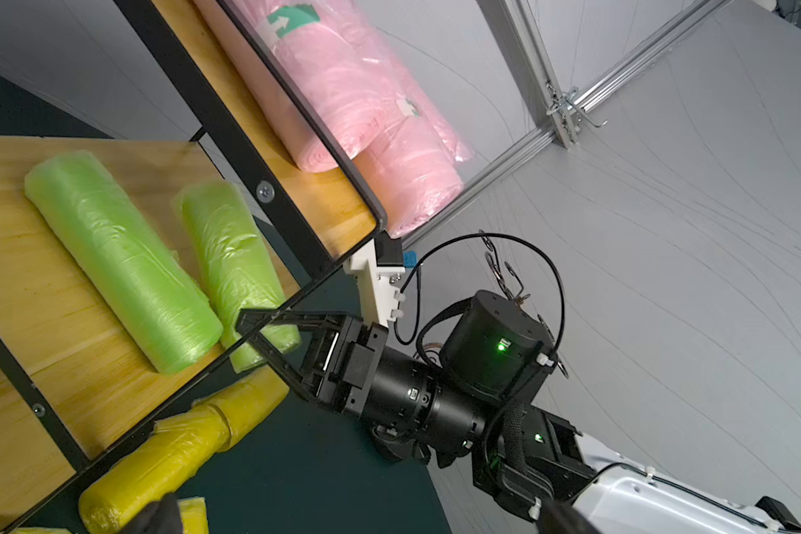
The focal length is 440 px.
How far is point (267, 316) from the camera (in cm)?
28.4
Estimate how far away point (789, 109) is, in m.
0.73
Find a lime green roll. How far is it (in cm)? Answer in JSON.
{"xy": [100, 226], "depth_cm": 26.5}
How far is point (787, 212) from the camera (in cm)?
68.8
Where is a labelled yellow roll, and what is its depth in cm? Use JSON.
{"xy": [191, 435], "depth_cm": 43.2}
